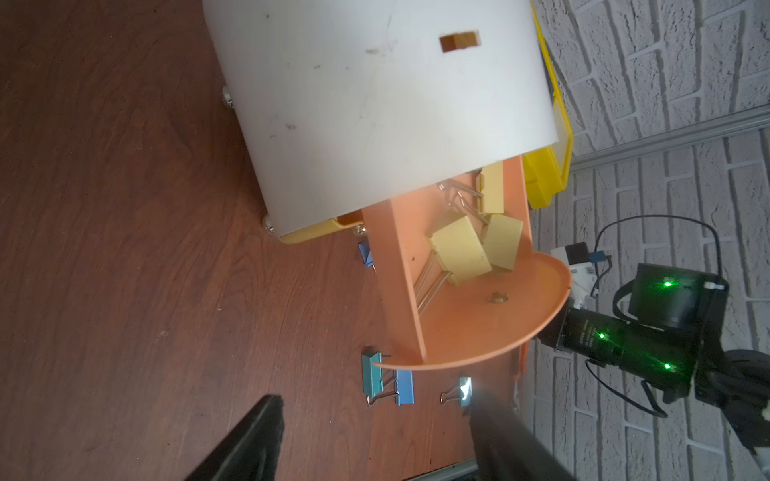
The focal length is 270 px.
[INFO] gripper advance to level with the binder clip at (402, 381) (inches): 8.4
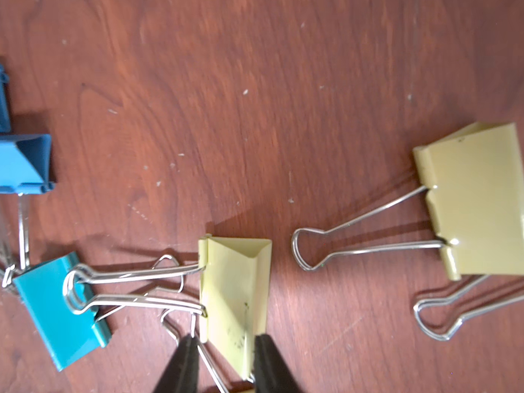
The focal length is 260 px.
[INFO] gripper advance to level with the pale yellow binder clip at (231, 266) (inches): 1.0
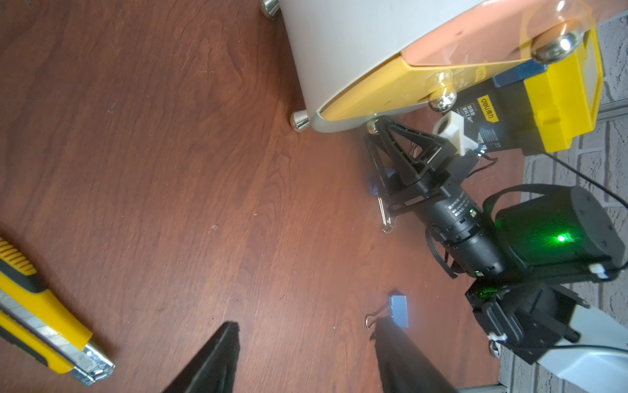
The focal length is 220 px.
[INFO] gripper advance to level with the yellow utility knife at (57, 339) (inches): 1.5
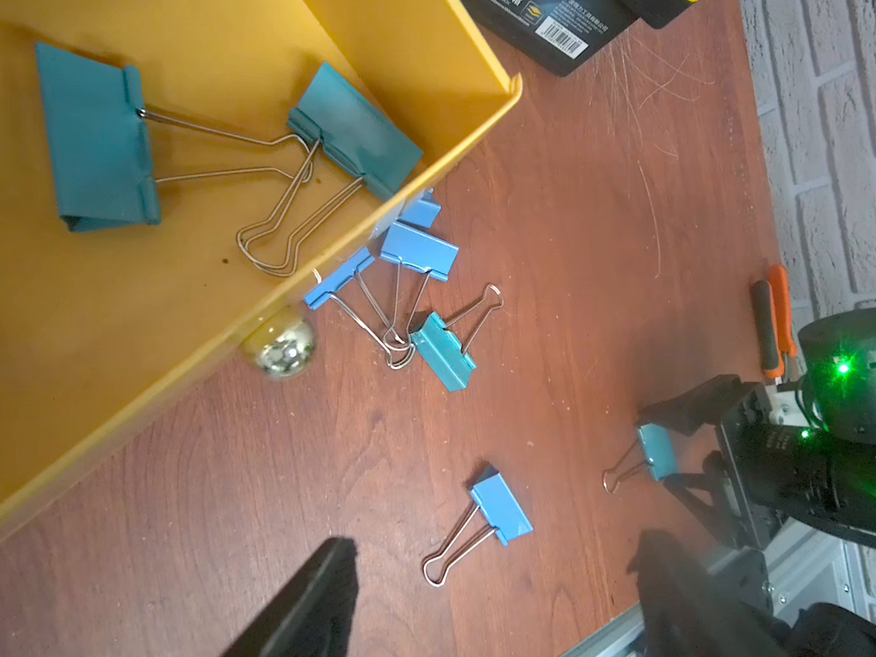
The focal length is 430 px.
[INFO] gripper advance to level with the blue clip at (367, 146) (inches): 5.3
